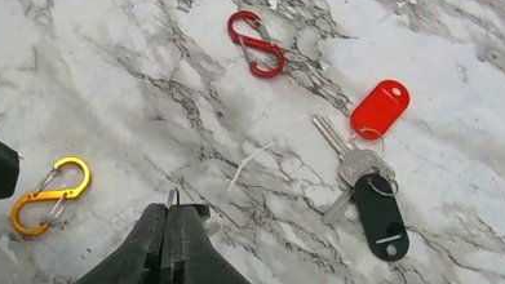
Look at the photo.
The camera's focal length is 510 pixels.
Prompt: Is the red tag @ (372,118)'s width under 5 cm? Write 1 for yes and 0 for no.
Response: 1

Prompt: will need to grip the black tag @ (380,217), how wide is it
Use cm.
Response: 2.2 cm.

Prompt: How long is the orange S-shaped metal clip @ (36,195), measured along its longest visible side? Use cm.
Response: 5.1 cm.

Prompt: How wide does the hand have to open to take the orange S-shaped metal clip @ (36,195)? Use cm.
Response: 1.9 cm.

